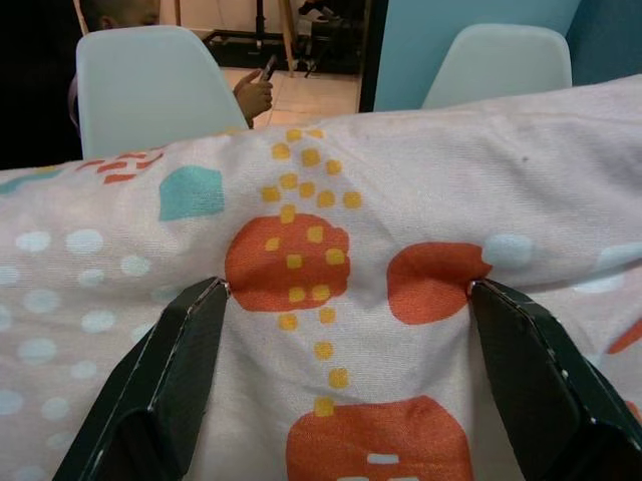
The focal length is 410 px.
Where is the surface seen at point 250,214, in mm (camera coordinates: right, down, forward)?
(-20, -6, 108)

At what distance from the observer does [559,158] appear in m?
0.10

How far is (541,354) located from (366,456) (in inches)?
1.83

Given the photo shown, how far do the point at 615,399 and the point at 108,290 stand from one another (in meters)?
0.11

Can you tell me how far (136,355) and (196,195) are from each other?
0.04m

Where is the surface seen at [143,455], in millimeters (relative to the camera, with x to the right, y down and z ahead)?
(-31, 37, 69)

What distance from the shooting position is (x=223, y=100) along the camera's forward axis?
34.88 inches

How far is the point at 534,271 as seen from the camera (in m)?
0.11

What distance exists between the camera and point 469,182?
0.346 feet

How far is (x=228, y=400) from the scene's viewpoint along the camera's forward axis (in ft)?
0.34

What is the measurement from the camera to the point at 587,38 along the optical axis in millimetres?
873

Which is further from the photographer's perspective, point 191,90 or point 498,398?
point 191,90

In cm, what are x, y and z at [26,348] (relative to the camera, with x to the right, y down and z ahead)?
(-7.4, 2.8, 10.1)

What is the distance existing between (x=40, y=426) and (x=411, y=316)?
0.09 meters

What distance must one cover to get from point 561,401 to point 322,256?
59 mm

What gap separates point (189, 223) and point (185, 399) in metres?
0.04

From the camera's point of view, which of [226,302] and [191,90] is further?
[191,90]

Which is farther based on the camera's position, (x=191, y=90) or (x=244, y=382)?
(x=191, y=90)

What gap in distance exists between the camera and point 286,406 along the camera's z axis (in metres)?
0.10

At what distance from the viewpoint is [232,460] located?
9.9 cm

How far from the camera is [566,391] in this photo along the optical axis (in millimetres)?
70
